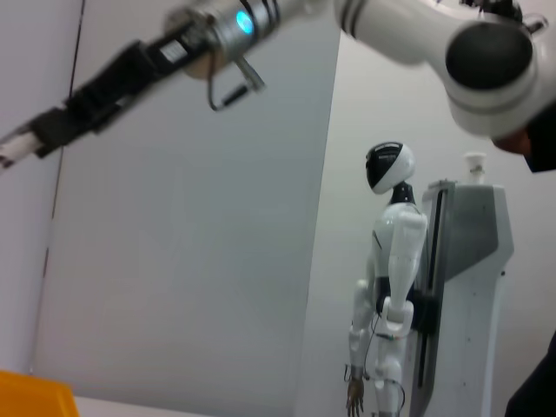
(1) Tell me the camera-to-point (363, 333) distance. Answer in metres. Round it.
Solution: 2.3 m
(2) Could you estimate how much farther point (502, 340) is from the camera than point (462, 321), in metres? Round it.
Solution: 0.7 m
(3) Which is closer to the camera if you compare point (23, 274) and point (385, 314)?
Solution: Point (23, 274)
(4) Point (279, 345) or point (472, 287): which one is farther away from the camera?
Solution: Point (472, 287)
